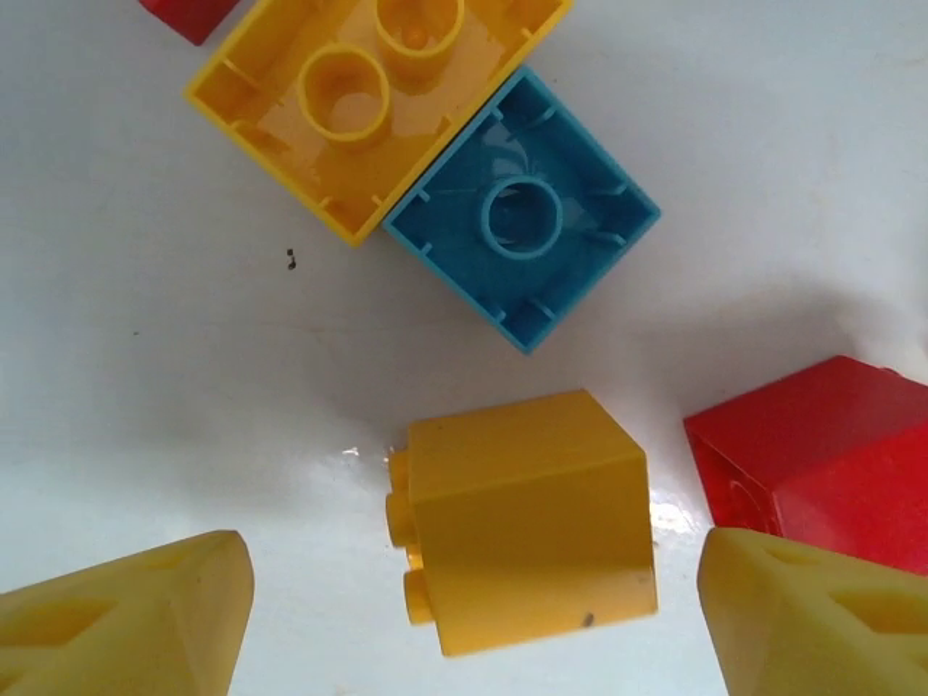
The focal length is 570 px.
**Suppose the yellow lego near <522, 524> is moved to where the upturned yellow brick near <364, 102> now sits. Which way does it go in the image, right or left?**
Left

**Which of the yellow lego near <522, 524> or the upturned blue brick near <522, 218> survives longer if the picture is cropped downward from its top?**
The yellow lego

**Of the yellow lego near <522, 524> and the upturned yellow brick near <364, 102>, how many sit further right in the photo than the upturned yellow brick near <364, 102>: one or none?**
One

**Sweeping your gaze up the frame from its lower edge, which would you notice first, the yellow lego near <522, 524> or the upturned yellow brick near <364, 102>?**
The yellow lego

